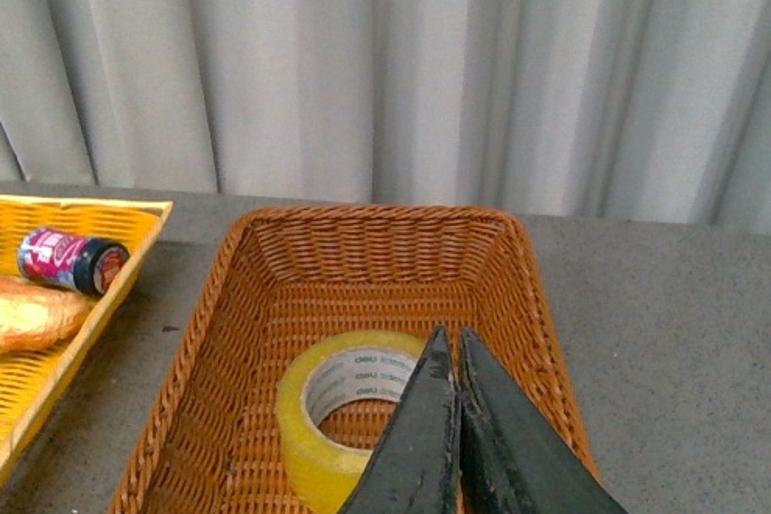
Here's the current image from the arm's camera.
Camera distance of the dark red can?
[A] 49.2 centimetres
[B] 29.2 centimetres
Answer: [A] 49.2 centimetres
